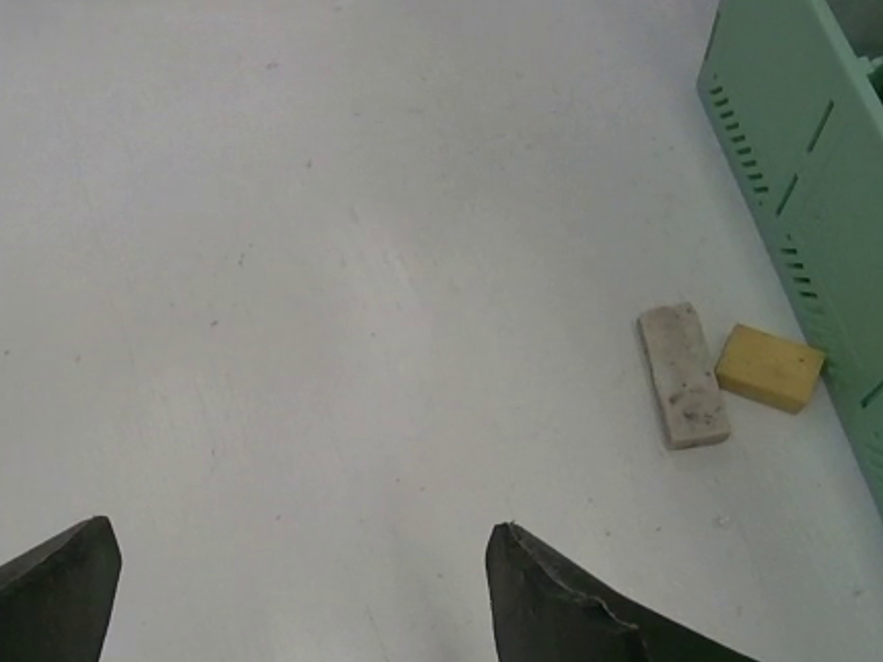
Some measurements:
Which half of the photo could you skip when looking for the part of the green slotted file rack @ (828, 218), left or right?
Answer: left
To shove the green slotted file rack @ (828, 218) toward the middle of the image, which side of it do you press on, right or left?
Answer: right
